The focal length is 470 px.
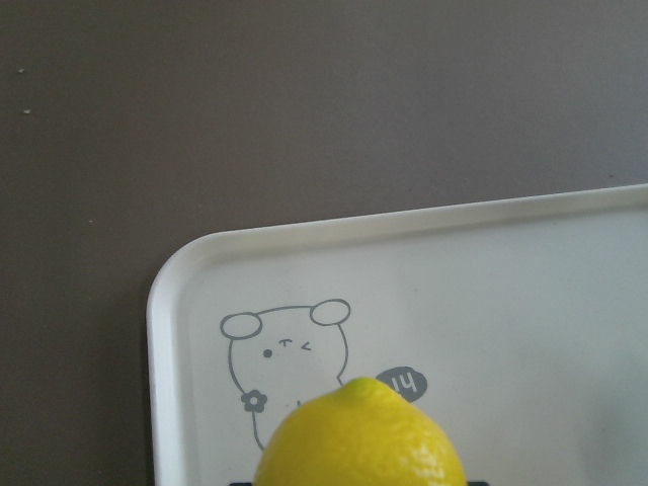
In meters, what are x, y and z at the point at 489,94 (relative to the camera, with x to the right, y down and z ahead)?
(0.098, -0.090, 0.280)

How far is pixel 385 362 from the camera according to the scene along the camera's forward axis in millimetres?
216

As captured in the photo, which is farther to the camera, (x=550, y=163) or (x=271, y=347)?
(x=550, y=163)

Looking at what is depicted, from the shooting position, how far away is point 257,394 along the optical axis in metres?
0.205

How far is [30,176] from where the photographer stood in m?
0.227

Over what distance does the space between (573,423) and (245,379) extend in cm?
15.2

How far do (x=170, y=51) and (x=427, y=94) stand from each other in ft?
0.484

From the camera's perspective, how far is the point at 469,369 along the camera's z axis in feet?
0.722

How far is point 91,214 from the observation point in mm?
225

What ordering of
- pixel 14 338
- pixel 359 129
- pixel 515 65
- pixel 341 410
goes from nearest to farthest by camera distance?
pixel 341 410, pixel 14 338, pixel 359 129, pixel 515 65

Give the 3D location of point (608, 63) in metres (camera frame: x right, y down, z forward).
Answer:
(0.182, -0.117, 0.300)

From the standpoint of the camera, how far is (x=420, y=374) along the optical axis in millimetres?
217

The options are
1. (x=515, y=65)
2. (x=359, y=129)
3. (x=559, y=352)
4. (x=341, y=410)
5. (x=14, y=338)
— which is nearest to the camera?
(x=341, y=410)

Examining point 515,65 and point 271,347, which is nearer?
point 271,347

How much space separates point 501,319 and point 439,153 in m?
0.095

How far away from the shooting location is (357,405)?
0.145 metres

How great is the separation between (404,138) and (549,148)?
0.282ft

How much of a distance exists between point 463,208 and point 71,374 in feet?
0.648

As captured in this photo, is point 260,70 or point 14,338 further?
point 260,70

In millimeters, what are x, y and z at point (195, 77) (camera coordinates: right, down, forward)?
(-70, -92, 258)

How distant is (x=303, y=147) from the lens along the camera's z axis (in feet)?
0.825

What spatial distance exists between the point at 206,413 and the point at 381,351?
3.21 inches

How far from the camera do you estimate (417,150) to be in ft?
0.853
